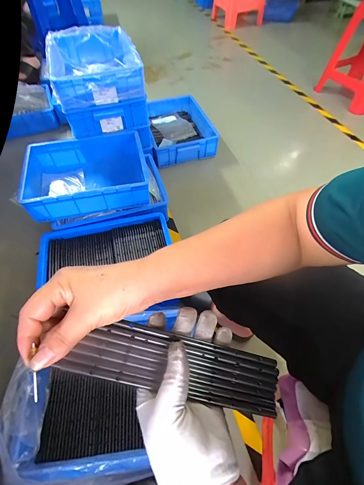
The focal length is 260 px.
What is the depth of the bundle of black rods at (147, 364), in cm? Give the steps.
Edge pixels: (53, 364), (275, 418)
True size ≈ 22.5 cm
Size in the image = √((275 - 53)² + (418 - 364)²) = 228 px
Depth = focal length · true size / size in the image = 260 · 22.5 / 228 = 25.7 cm
